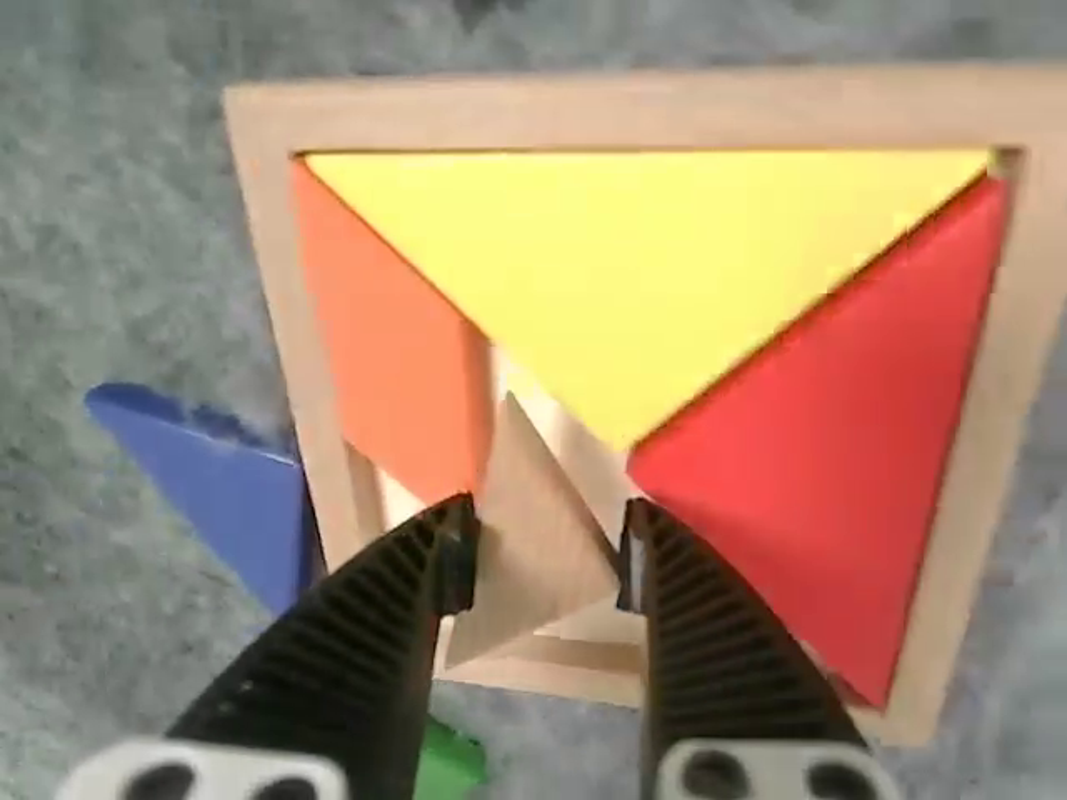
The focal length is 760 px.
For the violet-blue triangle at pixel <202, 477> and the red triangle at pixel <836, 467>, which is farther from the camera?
Ranking the violet-blue triangle at pixel <202, 477> and the red triangle at pixel <836, 467> by depth, the farther comes out as the violet-blue triangle.
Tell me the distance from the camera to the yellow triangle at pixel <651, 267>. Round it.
The depth of the yellow triangle at pixel <651, 267> is 12 centimetres.
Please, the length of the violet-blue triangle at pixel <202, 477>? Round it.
The overall length of the violet-blue triangle at pixel <202, 477> works out to 5 centimetres.
